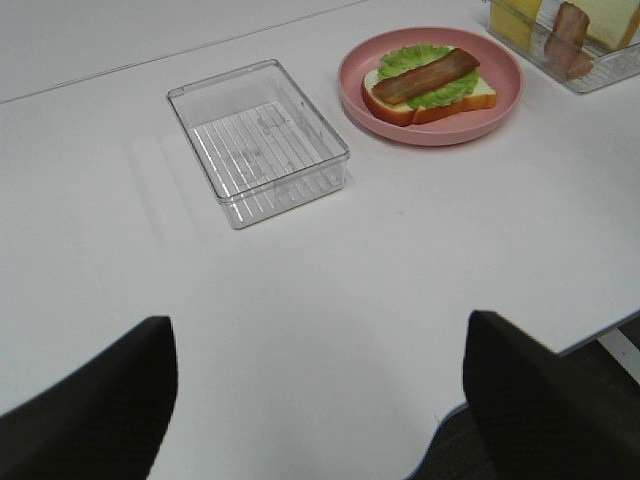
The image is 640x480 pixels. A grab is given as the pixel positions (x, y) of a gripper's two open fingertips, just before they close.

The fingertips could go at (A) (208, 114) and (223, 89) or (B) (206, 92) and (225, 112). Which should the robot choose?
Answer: B

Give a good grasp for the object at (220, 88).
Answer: [[276, 118], [319, 101]]

